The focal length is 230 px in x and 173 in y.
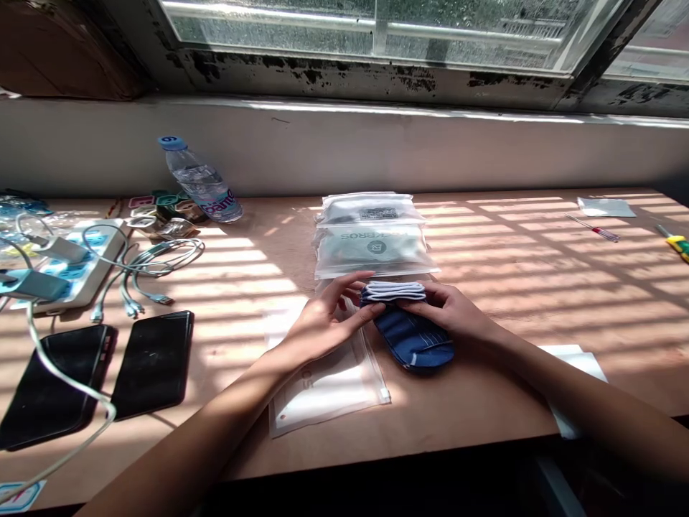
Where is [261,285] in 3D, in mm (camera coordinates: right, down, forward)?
(-138, 62, 413)

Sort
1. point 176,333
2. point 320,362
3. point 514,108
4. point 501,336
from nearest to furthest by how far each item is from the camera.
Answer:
point 501,336 → point 320,362 → point 176,333 → point 514,108

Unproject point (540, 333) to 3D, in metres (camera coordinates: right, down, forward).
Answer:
(0.305, 0.156, 0.306)

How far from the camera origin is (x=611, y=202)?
48.6 centimetres

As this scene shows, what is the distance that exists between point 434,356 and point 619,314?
351mm

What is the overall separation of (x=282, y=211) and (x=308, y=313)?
369 mm

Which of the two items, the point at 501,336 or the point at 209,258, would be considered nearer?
the point at 501,336

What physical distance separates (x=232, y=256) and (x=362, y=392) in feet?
1.228

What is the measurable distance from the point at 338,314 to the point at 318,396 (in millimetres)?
130

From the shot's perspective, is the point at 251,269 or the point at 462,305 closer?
the point at 462,305

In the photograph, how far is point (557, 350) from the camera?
280 millimetres

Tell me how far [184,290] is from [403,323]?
36.6 centimetres

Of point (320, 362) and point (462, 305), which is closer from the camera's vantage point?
point (462, 305)

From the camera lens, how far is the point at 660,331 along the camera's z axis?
28.6 cm

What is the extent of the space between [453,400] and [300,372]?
20.1 cm

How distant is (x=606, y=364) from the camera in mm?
270

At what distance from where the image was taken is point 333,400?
0.915 ft

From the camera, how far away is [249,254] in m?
0.466

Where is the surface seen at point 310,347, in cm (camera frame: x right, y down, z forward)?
(-3.6, 13.4, 26.3)

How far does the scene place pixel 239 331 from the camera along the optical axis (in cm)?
35.5

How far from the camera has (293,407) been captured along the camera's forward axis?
0.911 ft

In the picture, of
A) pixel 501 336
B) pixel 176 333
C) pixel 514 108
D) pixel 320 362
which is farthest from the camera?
pixel 514 108

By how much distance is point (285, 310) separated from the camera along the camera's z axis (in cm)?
37.4
